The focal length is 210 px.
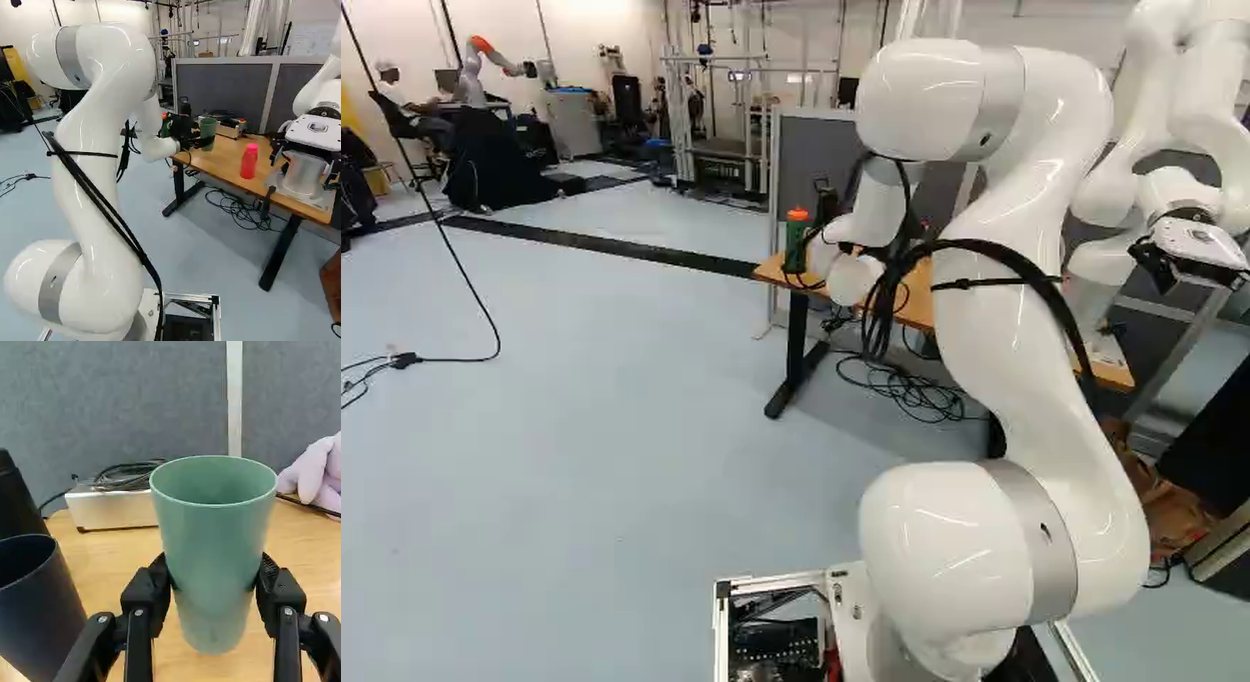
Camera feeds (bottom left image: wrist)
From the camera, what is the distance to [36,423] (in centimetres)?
67.9

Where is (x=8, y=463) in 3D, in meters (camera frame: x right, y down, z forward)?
(-0.224, -0.067, 0.353)

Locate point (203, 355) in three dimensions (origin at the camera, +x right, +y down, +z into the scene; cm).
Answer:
(8.7, -39.9, 55.2)

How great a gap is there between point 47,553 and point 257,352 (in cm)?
63.9

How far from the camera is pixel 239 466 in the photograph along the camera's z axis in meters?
0.155

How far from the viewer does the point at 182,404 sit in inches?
24.05

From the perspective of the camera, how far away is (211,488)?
0.171m

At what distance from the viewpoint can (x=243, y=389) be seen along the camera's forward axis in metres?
0.568

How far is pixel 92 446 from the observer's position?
694mm

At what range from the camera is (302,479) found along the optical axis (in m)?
0.483

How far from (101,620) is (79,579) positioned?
329 mm

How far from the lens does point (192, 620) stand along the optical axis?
160 mm

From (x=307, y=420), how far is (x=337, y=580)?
19.54 inches

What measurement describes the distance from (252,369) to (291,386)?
4.65 inches

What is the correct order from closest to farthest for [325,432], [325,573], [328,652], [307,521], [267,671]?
[328,652], [267,671], [325,573], [307,521], [325,432]

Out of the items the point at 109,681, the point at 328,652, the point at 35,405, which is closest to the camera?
the point at 328,652

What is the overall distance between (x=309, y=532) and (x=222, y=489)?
38.4cm

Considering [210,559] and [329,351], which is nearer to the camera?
[210,559]

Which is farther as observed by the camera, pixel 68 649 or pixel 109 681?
pixel 109 681

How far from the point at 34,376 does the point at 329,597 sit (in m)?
0.826

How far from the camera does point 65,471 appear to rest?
0.739 m

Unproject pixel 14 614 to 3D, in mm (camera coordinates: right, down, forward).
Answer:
(-120, 82, 189)

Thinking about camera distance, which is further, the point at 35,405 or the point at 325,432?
the point at 35,405
